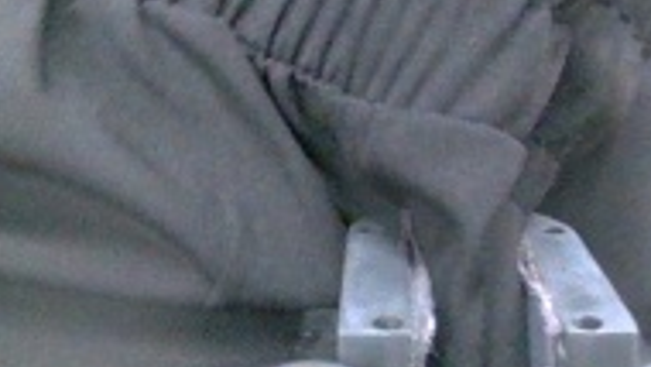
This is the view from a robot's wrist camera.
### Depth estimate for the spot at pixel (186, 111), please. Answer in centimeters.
12.0

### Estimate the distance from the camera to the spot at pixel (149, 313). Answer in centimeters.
11.3

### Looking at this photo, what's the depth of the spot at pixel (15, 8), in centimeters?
11.6

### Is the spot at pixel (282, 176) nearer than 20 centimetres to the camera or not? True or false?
true

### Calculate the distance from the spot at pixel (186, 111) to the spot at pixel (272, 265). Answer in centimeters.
2.9

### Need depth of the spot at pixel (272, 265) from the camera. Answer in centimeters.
11.0

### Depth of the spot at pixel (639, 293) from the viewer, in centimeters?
10.7

